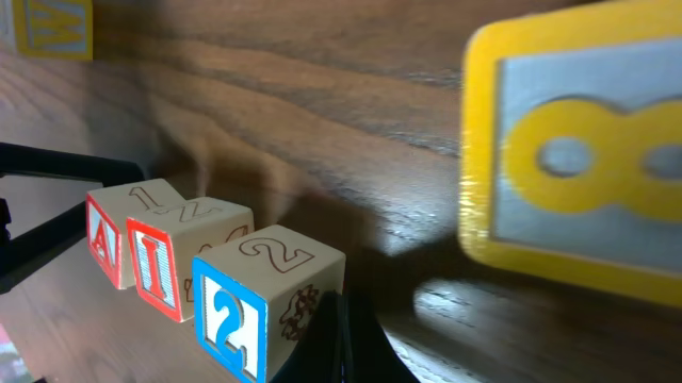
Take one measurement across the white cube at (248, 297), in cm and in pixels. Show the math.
Real size: about 4.0 cm
Endpoints: (207, 350), (300, 234)
Size in pixels = sqrt((300 - 207)^2 + (350 - 234)^2) = 149 px
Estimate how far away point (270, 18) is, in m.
0.097
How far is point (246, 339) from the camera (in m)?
0.079
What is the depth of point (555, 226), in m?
0.038
